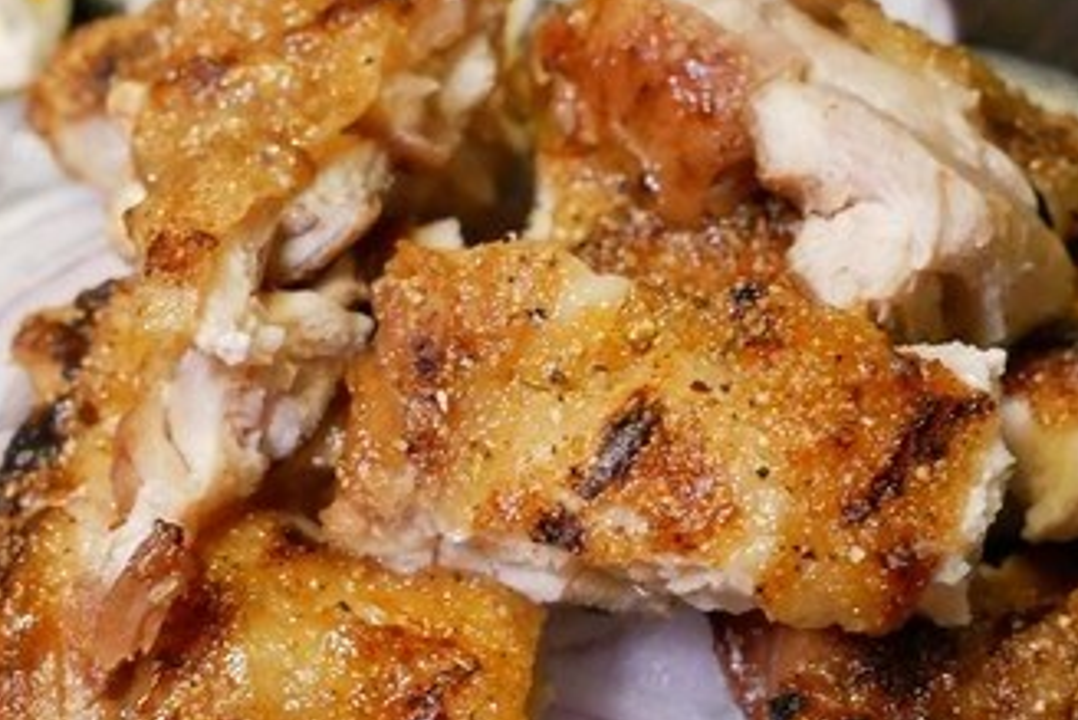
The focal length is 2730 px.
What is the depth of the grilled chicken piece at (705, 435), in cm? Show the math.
Opposite edges: (346, 371), (1001, 504)
Real size ≈ 7.3 cm
Size in the image = sqrt((1001 - 346)^2 + (504 - 371)^2) = 668 px
Distance = focal length * real size / size in the image = 2730 * 7.3 / 668 = 29.8 cm
